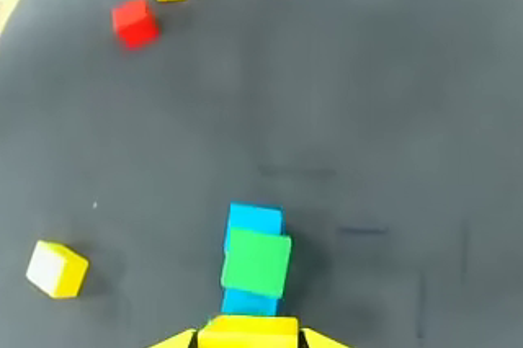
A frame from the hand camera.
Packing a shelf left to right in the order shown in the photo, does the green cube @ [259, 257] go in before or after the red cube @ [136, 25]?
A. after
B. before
A. after
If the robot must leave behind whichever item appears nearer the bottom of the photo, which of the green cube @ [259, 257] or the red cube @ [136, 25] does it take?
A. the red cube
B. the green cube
A. the red cube
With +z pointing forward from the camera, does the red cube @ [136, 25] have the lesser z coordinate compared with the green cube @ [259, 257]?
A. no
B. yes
A. no
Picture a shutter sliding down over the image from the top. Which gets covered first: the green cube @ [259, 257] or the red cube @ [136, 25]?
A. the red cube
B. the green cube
A. the red cube
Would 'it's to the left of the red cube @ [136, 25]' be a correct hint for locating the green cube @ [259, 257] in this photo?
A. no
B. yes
A. no
